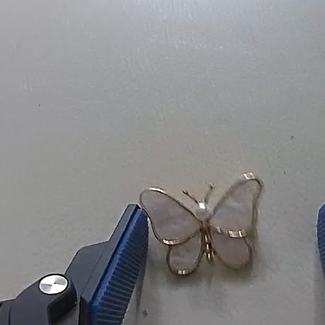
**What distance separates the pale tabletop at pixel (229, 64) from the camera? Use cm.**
Depth: 15.8 centimetres.

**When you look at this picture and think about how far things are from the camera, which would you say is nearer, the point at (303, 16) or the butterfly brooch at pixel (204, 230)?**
Going with the butterfly brooch at pixel (204, 230).

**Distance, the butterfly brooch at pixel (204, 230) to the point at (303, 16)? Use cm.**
Around 11.5 centimetres, point to point.

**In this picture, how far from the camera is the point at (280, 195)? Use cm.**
12.8 centimetres.

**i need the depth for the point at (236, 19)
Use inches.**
It's 6.7 inches away.

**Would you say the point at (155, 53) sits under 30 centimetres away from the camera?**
Yes

